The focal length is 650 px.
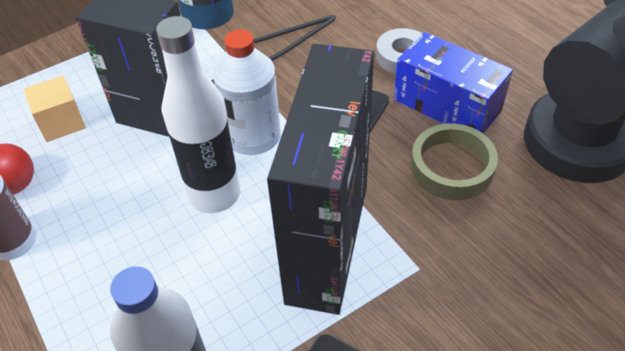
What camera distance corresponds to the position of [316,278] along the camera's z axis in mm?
587

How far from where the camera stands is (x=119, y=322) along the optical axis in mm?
462

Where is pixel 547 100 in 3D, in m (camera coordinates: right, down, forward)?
(0.276, -0.088, 0.762)

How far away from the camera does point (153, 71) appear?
705 millimetres

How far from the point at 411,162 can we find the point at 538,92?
210 mm

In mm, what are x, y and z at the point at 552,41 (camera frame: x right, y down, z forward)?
(327, -183, 882)

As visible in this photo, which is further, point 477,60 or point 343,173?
point 477,60

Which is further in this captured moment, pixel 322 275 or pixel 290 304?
pixel 290 304

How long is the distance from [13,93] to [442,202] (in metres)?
0.57

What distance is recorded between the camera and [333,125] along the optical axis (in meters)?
0.52

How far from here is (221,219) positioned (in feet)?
2.33

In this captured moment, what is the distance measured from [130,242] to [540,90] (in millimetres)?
532

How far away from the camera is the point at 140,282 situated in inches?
17.50

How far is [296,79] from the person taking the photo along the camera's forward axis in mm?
850

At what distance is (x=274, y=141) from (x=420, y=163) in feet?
0.57

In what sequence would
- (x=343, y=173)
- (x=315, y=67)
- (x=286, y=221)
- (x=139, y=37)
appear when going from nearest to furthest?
1. (x=343, y=173)
2. (x=286, y=221)
3. (x=315, y=67)
4. (x=139, y=37)

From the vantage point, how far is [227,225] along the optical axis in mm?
704

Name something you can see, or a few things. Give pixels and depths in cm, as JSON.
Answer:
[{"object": "bottle", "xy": [197, 122], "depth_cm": 60.7}, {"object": "box", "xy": [450, 83], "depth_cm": 73.8}]
